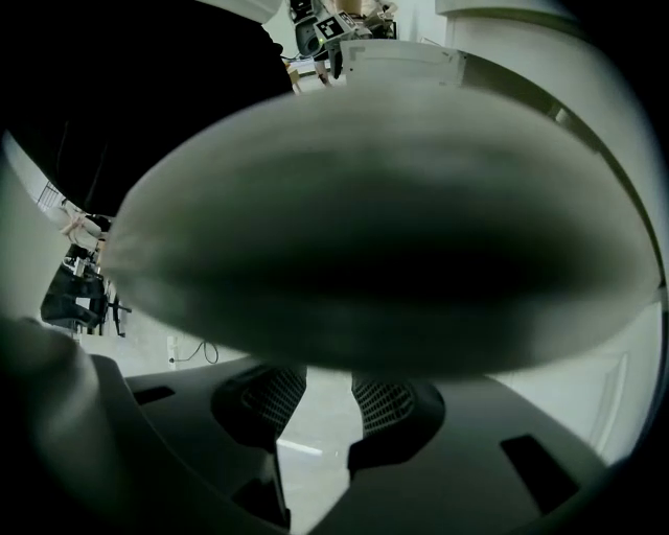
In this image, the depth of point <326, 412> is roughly 556 mm.
